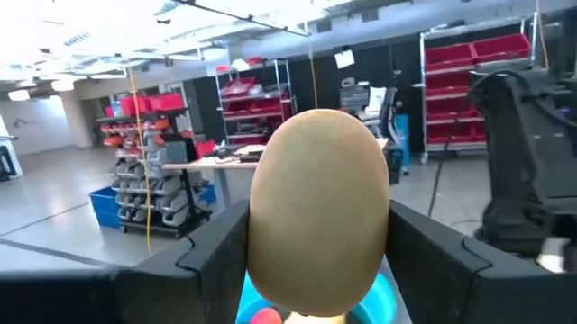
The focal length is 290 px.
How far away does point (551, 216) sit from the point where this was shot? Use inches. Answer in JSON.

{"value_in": 12.8}

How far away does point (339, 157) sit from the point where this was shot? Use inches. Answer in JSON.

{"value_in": 3.4}

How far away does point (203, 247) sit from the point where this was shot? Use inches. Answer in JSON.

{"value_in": 2.7}

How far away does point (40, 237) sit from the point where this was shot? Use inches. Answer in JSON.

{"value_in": 127.7}

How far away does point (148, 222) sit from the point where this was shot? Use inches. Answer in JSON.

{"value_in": 105.9}

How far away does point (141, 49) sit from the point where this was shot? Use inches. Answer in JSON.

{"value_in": 201.6}

